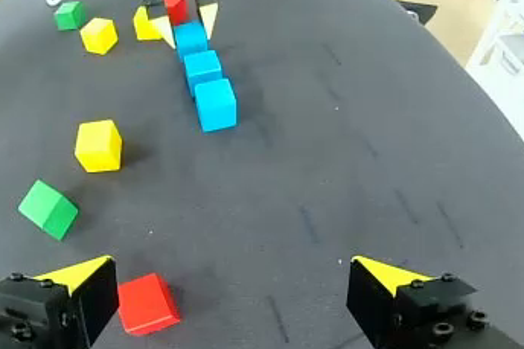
Q1. If the arm must stay on the far side of the yellow cube seen at (x=98, y=140) from the blue cube seen at (x=215, y=99), which side of the yellow cube seen at (x=98, y=140) should it be on, left or right?
A1. left

Q2. From the camera's view, which side of the green cube seen at (x=43, y=206) should I push, right or left, to slide it toward the blue cube seen at (x=215, y=99)?
A2. left

Q3. To get the red cube seen at (x=148, y=311) more centred, should the arm rotate the camera a bit left?
A3. yes

Q4. To drag the green cube seen at (x=43, y=206) away from the red cube seen at (x=148, y=311), should I pull it leftward in the picture?
A4. yes

Q5. After a quarter turn clockwise of the image, which of the yellow cube seen at (x=98, y=140) or the green cube seen at (x=43, y=206) lies closer to the right edge?
A5. the yellow cube

